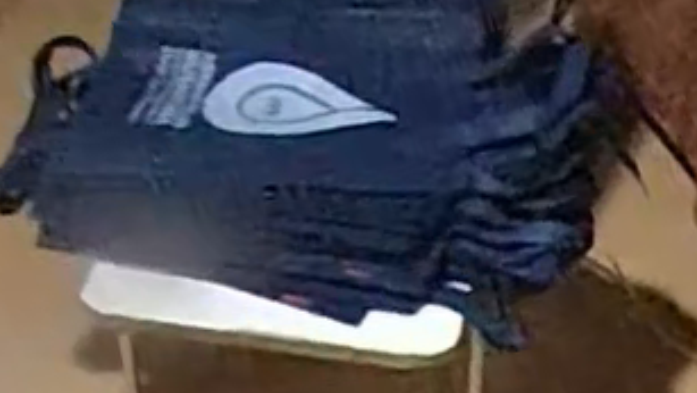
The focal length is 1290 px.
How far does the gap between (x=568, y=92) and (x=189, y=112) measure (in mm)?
410

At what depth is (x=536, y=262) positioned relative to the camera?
130.4 centimetres

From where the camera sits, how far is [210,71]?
4.673 feet

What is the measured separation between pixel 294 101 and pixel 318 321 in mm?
255

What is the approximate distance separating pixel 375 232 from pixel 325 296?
8.4cm

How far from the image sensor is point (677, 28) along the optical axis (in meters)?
1.846

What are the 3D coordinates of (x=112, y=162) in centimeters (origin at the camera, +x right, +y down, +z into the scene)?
(-26.4, -3.7, 146.7)

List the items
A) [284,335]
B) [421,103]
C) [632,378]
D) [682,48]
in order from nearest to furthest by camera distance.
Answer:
[284,335], [421,103], [632,378], [682,48]

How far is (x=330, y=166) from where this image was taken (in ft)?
4.544

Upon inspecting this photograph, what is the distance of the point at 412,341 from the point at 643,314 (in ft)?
2.070

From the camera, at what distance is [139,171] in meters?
1.447

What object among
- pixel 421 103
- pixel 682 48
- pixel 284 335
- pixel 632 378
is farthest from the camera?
pixel 682 48

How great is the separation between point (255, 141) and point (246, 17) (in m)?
0.152

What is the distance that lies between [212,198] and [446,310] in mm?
299

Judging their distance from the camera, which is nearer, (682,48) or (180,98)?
(180,98)

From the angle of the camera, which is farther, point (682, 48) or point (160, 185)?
point (682, 48)

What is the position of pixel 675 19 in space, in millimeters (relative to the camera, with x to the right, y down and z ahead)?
(463, -250, 1833)

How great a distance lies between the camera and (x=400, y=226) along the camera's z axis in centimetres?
132.0

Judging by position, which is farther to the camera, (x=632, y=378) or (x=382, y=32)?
(x=632, y=378)

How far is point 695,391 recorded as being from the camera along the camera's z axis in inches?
68.44

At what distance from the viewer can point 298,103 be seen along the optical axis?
138.9 centimetres

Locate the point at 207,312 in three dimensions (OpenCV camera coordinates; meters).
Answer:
(-0.139, 0.114, 1.276)

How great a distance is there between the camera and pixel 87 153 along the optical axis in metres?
1.485
